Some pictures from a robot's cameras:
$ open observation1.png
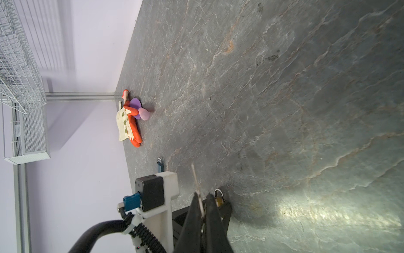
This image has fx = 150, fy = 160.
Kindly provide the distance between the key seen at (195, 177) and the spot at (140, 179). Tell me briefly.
Just about 153mm.
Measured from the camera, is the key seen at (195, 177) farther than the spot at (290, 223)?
yes
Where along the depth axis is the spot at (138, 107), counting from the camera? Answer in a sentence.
The depth is 515mm.
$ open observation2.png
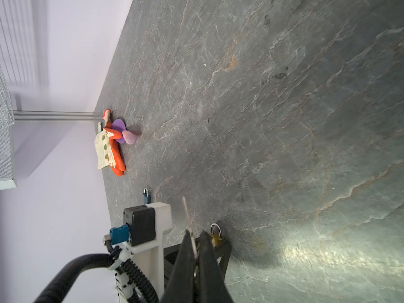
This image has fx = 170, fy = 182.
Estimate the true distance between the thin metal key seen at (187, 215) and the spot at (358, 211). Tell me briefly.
239mm or so.
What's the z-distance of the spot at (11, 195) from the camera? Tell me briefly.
Somewhere near 624mm.
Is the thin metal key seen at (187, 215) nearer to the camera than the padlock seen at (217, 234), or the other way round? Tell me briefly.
The padlock, by the look of it.
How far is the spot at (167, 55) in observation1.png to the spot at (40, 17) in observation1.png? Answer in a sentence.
That's roughly 423mm.
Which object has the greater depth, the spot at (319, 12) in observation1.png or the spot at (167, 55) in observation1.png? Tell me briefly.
Looks like the spot at (167, 55) in observation1.png.
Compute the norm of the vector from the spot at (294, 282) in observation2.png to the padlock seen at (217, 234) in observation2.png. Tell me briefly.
Just about 107mm.
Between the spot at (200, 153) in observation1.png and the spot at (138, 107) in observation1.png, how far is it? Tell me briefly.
approx 339mm
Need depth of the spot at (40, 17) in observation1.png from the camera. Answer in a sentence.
The spot at (40, 17) in observation1.png sits about 413mm away.
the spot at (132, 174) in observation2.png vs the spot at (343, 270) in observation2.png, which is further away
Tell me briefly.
Farther: the spot at (132, 174) in observation2.png
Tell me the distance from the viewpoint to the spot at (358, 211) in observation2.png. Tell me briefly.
144mm, roughly.
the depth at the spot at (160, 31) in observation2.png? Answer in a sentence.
The camera is 319mm from the spot at (160, 31) in observation2.png.
